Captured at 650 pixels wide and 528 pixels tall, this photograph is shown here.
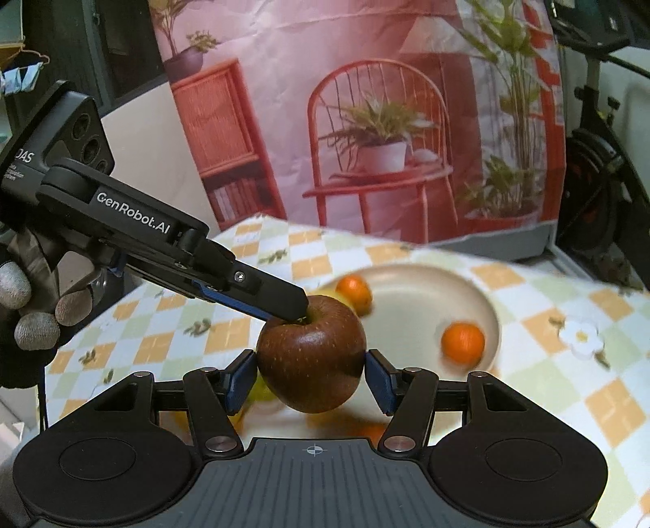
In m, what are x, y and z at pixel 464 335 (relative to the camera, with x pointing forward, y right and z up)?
(0.215, 0.121, -0.041)

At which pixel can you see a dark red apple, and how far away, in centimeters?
(311,353), 12.3 centimeters

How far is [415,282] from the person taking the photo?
12.43 inches

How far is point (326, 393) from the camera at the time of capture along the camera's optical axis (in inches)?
4.98

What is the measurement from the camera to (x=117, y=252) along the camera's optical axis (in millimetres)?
132

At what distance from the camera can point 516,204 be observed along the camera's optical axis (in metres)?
0.851

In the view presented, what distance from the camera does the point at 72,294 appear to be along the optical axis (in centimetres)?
12.6

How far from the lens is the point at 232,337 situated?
33.6cm

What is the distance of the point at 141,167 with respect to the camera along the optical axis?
1036mm

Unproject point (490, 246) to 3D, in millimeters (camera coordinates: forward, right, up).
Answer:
(951, 644, 135)

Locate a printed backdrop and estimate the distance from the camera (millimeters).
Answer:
(366, 122), 732 millimeters

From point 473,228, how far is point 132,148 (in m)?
1.327

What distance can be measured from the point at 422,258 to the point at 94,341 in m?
0.514

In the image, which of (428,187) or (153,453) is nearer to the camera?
(153,453)

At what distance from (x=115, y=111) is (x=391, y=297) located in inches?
50.40

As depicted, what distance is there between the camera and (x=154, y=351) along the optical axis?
341mm

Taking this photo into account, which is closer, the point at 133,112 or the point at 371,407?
the point at 371,407

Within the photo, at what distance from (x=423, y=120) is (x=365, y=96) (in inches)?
7.01

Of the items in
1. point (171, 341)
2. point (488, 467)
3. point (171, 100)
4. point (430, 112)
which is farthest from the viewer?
point (171, 100)
